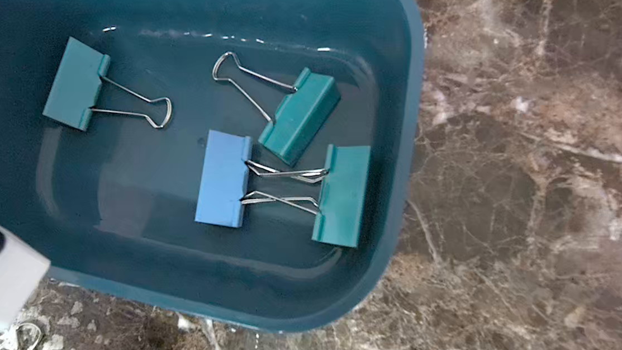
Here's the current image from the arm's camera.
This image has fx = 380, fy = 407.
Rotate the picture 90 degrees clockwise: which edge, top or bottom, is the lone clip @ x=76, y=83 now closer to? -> top
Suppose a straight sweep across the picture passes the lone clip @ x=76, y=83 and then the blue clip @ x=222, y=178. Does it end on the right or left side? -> right
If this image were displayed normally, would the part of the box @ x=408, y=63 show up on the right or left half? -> right
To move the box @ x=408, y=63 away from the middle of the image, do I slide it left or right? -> right
